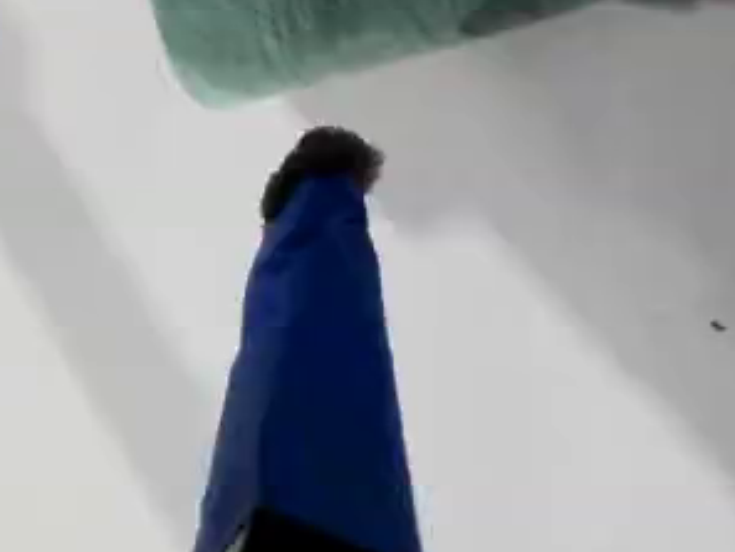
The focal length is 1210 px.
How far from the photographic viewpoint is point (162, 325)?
0.23 meters

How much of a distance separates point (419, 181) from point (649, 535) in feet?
0.21

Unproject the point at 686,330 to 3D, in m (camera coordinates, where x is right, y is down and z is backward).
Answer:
(0.044, 0.007, -0.173)

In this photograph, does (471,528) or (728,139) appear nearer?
(728,139)

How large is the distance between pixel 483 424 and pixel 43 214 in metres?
0.10

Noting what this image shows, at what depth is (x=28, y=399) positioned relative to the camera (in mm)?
262

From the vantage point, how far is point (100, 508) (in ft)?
0.87

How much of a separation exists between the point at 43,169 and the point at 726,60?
0.13 m

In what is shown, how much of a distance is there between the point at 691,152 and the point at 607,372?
0.04m

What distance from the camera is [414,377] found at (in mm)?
202

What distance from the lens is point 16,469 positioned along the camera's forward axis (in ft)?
0.90

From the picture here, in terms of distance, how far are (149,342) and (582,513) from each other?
8.8cm

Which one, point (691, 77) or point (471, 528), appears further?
point (471, 528)

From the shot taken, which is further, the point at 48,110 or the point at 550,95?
the point at 48,110

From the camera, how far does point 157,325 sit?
23.0 centimetres

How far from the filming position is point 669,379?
17.8 cm

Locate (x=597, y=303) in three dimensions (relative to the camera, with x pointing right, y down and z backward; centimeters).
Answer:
(3.3, 0.4, -17.9)

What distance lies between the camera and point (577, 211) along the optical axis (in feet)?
0.57

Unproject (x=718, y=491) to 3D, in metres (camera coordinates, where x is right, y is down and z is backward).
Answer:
(0.050, 0.031, -0.181)

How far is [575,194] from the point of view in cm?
17.4

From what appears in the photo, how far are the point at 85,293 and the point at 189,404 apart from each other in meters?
0.03
